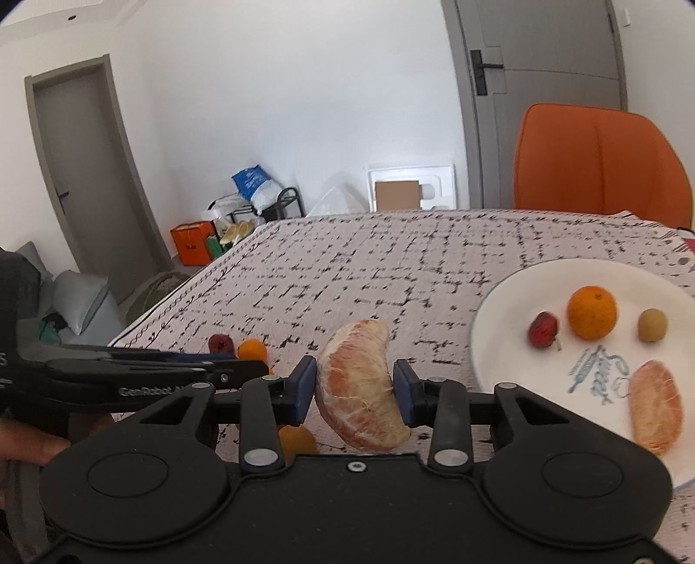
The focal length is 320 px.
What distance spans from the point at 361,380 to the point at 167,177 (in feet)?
9.063

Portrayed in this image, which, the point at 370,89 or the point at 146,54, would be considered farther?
the point at 146,54

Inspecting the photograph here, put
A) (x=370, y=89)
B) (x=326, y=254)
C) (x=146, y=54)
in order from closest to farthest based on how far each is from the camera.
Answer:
(x=326, y=254)
(x=370, y=89)
(x=146, y=54)

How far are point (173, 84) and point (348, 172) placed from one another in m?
1.505

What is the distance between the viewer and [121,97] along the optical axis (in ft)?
5.796

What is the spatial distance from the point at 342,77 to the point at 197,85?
106.4cm

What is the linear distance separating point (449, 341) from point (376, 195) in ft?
5.103

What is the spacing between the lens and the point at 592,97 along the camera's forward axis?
1.024 meters

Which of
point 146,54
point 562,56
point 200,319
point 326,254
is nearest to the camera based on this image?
point 200,319

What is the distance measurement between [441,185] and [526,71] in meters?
0.757

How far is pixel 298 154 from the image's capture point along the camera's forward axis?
5.859ft

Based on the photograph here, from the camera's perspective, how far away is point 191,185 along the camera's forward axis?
2.173 m

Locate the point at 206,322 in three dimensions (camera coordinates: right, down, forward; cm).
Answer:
(-15.9, 3.8, 31.8)

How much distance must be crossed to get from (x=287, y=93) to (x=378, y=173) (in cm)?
71.7

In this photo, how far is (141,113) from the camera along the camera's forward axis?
193.2cm

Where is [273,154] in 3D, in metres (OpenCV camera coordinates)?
(-0.508, -0.812, 1.834)

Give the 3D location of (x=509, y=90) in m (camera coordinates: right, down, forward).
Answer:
(0.710, -0.915, 1.186)

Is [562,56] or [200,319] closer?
[200,319]

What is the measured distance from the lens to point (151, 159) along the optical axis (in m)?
2.155

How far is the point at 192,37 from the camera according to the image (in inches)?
58.20

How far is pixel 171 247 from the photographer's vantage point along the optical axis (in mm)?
2479

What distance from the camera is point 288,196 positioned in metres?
1.905

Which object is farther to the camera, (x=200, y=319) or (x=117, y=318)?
(x=117, y=318)
